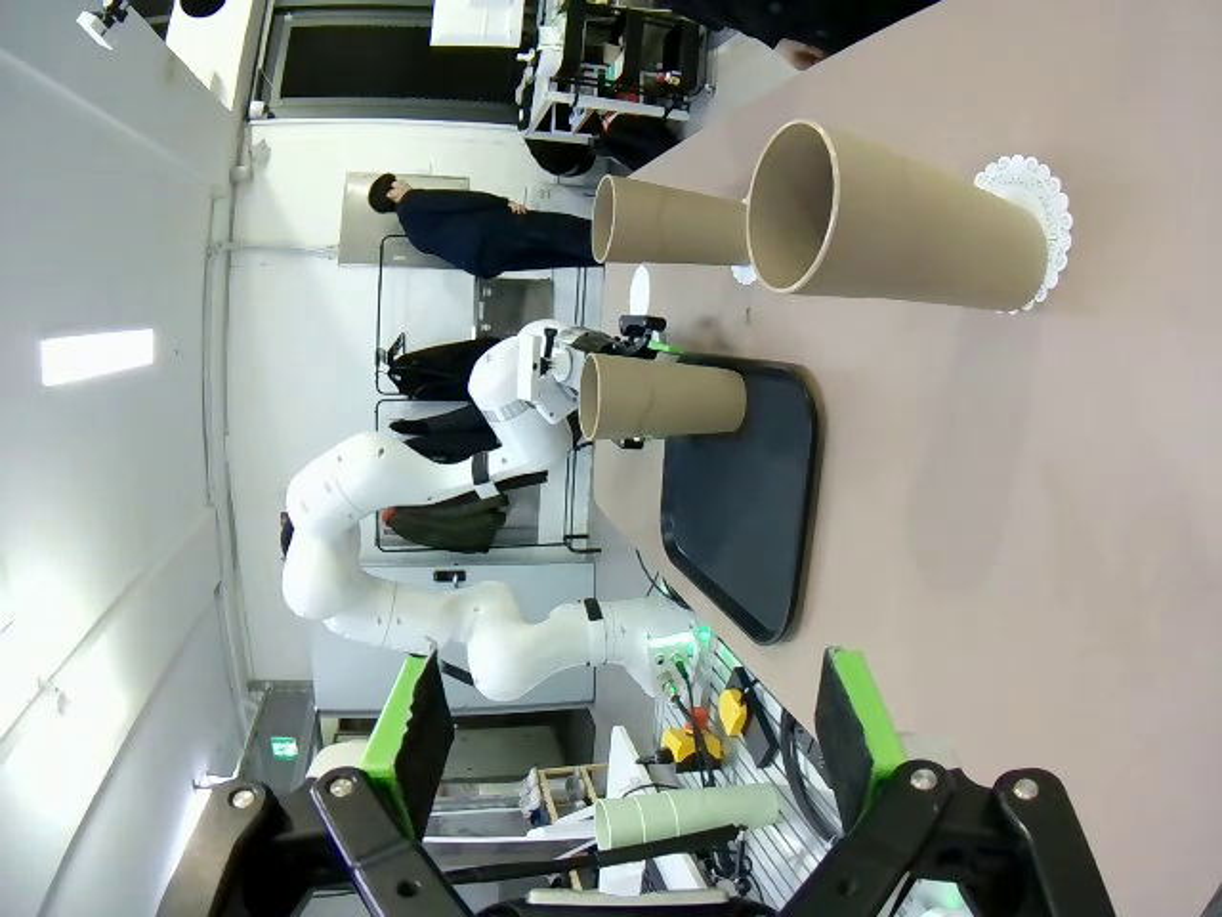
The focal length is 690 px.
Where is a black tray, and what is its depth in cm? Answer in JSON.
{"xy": [739, 491], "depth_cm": 71.1}
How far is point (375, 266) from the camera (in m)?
3.992
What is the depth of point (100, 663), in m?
2.223
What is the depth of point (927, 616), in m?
0.428
